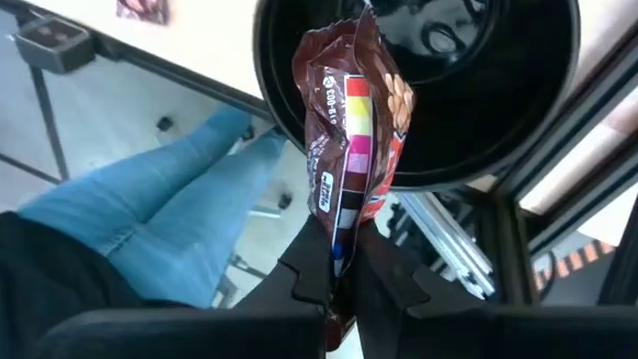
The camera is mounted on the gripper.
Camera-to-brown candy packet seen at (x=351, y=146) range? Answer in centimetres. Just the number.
8.1
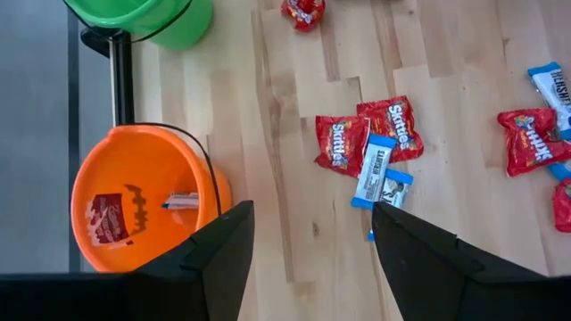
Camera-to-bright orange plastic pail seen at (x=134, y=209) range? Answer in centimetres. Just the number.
38.6
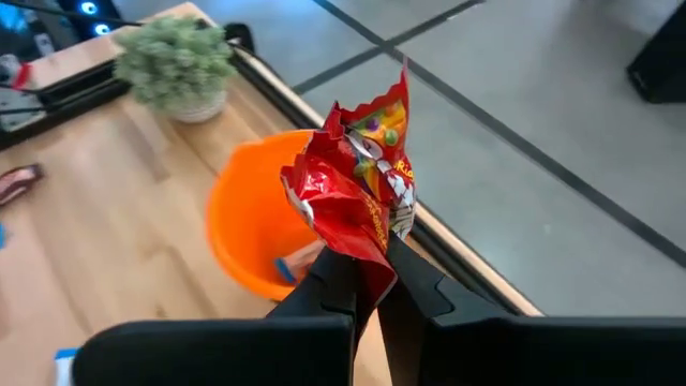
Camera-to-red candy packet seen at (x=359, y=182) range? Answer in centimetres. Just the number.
8.9
